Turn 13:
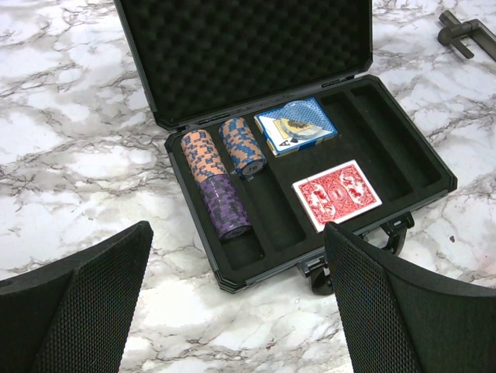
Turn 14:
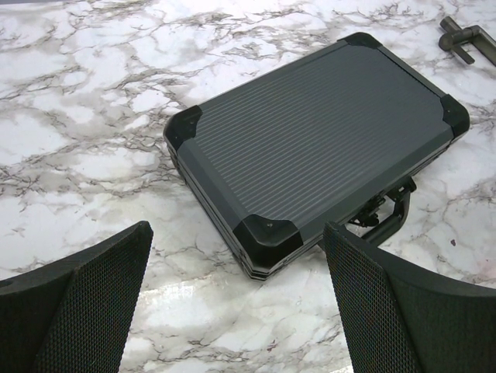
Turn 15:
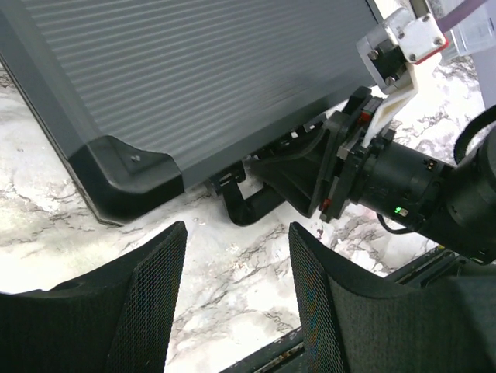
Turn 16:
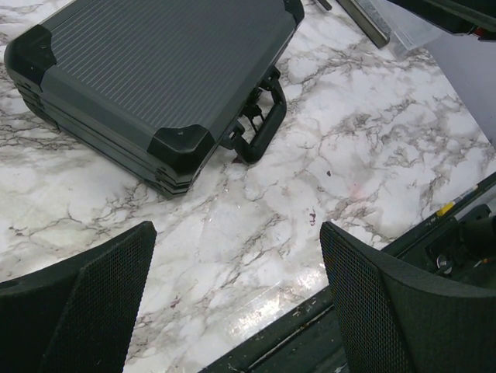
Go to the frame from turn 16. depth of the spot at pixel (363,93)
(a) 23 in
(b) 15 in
a
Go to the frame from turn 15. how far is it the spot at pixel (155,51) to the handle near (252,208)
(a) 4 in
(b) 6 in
b
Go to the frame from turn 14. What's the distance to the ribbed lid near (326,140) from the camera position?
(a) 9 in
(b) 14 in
b
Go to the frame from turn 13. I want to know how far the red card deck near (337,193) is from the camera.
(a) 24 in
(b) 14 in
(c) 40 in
b
